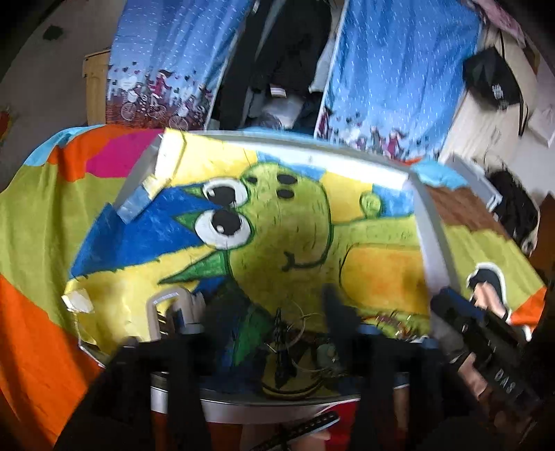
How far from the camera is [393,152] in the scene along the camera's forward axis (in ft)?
2.620

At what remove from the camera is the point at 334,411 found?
0.146 metres

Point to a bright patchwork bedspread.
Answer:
[41,215]

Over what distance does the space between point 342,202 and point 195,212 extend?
16.0cm

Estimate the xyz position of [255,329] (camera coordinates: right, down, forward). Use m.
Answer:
(-0.018, 0.075, 0.155)

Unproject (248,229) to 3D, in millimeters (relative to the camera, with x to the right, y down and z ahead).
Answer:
(-29, -4, 201)

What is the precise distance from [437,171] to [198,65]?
910mm

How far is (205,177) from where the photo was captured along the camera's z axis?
0.226 m

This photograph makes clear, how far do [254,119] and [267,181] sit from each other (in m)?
0.850

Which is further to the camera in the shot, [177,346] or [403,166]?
[403,166]

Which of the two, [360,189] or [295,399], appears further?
[360,189]

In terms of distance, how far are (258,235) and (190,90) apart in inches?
31.97

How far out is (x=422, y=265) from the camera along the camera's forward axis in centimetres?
20.8

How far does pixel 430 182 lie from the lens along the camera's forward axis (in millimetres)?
415

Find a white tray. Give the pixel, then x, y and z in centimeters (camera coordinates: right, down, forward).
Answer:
[429,243], at (18.6, 1.2, 21.4)

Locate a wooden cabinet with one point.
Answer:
(95, 89)

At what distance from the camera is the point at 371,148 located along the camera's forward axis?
2.745 ft

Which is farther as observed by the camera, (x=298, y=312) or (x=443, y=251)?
(x=443, y=251)

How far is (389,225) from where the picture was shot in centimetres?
22.8

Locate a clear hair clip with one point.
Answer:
(162, 312)

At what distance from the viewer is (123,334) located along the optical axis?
0.129 meters
